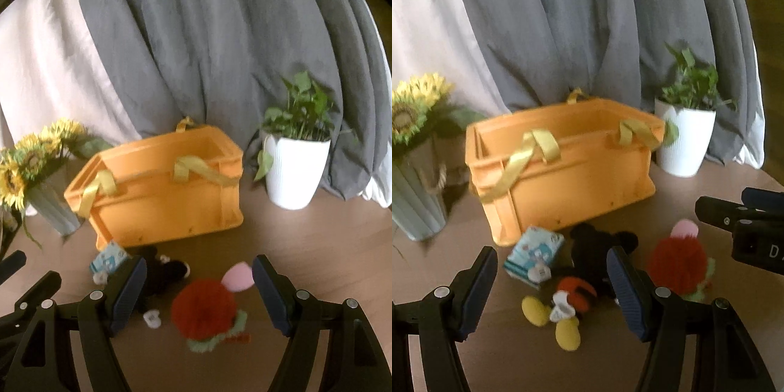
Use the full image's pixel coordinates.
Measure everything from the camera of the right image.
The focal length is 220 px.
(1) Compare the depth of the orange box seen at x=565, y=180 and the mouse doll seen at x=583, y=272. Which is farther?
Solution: My answer is the orange box.
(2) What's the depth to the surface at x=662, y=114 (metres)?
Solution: Roughly 0.398 m.
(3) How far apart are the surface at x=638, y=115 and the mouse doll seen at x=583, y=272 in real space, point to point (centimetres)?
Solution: Looks like 27.1 cm.
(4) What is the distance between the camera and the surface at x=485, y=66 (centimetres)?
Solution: Estimated at 37.8 cm.
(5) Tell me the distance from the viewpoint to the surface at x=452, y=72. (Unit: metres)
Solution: Looks like 0.295 m.
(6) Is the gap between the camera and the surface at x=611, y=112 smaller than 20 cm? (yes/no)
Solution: No
